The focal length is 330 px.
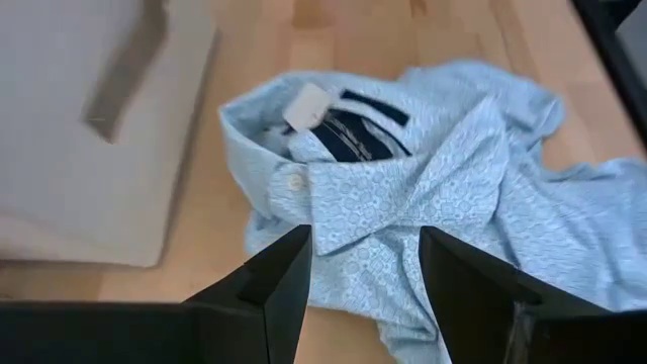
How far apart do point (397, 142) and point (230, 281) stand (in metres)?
0.17

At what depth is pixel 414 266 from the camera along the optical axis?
7.96 inches

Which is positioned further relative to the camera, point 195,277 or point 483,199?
point 195,277

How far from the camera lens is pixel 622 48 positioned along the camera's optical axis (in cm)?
35.5

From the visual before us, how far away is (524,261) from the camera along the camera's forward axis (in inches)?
7.98

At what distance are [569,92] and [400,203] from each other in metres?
0.26

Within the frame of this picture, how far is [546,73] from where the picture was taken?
34.6 cm

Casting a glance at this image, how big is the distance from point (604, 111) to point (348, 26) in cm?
28.2

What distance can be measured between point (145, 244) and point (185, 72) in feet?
0.50

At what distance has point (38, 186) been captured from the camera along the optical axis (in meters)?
0.16

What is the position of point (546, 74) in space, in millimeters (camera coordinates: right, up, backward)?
(235, 118, -345)

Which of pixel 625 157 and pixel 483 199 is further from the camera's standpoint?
pixel 625 157

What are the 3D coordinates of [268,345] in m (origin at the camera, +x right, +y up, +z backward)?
(-0.011, -0.032, -0.064)

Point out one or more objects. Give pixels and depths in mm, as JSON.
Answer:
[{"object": "collar", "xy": [356, 200], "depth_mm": 203}]

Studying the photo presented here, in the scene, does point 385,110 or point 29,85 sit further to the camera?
point 385,110

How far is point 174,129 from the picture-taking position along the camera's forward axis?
0.908 ft

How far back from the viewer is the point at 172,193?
11.00 inches

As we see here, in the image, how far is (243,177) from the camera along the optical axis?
0.23 metres
